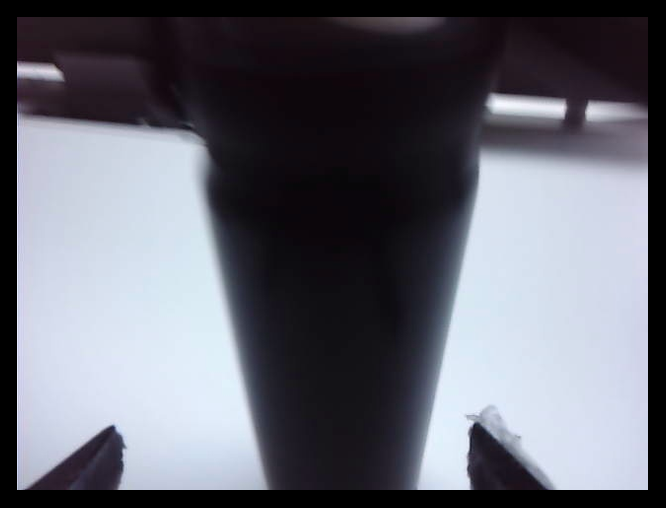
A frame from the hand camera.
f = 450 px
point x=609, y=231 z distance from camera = 0.35 m
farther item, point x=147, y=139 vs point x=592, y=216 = Point x=147, y=139
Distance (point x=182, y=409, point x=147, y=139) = 0.38 m
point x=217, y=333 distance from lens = 0.28 m
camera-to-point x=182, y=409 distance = 0.24 m
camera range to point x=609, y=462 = 0.21 m
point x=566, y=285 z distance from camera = 0.31 m
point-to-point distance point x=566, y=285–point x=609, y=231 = 0.08 m
